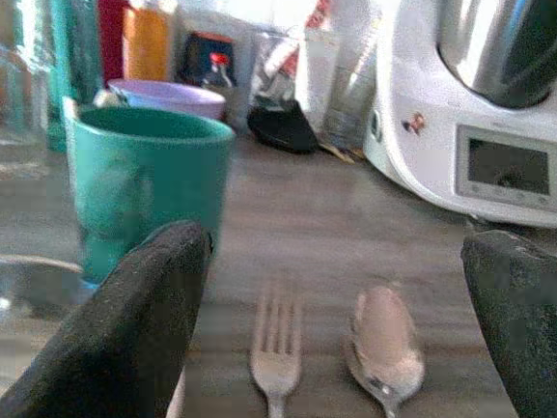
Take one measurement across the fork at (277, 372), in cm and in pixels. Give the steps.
True size ≈ 2.4 cm
Edge pixels: (250, 372), (300, 372)
Size in pixels = 300 − 250 = 50 px
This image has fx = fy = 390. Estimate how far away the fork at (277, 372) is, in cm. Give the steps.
Distance from the camera = focal length × true size ÷ size in pixels = 390 × 2.4 ÷ 50 = 18.7 cm
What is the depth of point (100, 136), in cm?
16.2
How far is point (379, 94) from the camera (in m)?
0.453
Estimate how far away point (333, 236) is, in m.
0.335
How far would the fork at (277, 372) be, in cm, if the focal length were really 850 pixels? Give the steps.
Distance from the camera = focal length × true size ÷ size in pixels = 850 × 2.4 ÷ 50 = 40.8 cm
